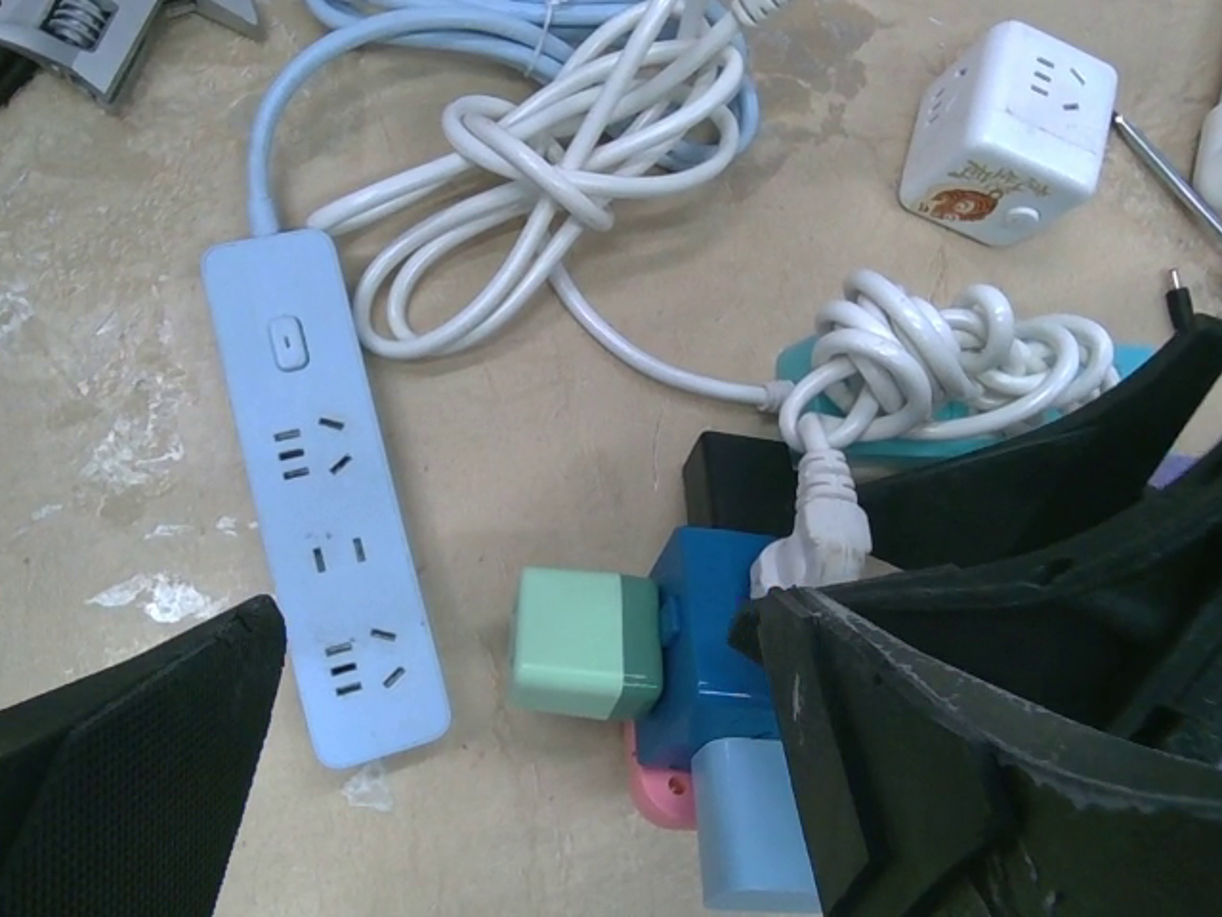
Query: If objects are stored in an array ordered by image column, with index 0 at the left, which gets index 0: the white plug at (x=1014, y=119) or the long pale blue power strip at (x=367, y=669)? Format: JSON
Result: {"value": "the long pale blue power strip"}
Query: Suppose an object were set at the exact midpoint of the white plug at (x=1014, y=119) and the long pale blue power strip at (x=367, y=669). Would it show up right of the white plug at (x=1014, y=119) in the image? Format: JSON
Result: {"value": "no"}
